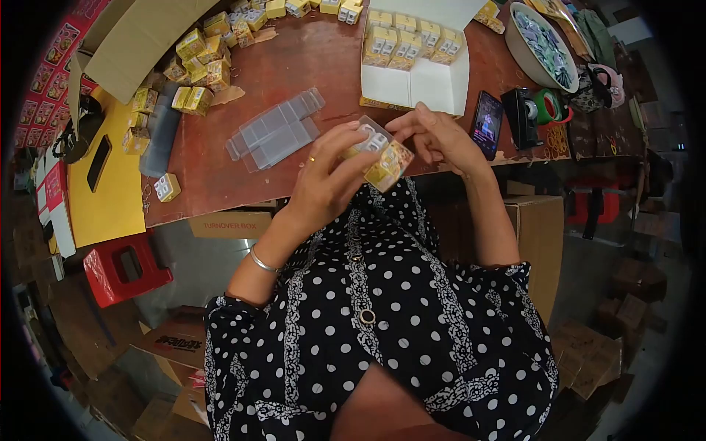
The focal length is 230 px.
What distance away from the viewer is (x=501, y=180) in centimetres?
104.1

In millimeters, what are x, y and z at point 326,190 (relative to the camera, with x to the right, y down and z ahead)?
(-28, -24, 248)

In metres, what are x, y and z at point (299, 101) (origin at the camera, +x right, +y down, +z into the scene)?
(-0.098, -0.209, 0.386)

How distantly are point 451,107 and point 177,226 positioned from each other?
127.0cm

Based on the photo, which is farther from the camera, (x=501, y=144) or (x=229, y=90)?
(x=501, y=144)

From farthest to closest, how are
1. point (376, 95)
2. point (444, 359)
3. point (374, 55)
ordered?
point (376, 95) > point (374, 55) > point (444, 359)

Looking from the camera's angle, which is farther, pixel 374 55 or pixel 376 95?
pixel 376 95

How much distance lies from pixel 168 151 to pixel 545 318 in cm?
113.6

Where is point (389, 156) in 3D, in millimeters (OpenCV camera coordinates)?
(46, -68, 270)

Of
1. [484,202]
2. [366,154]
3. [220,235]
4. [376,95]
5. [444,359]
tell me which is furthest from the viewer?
[220,235]

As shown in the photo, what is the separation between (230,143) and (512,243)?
20.98 inches

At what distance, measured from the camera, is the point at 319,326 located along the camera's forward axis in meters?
0.218

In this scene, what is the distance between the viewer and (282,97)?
38.3cm

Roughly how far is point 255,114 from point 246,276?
29.6 cm

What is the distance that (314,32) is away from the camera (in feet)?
1.239

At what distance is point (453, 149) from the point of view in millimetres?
258

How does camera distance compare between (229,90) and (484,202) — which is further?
(229,90)

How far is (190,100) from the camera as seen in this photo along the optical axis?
1.055 ft

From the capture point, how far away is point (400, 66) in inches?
14.94

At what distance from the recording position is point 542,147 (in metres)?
0.443

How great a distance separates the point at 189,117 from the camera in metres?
0.368

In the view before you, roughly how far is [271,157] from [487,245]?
0.403 m

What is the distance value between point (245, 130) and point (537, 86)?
80.3 centimetres
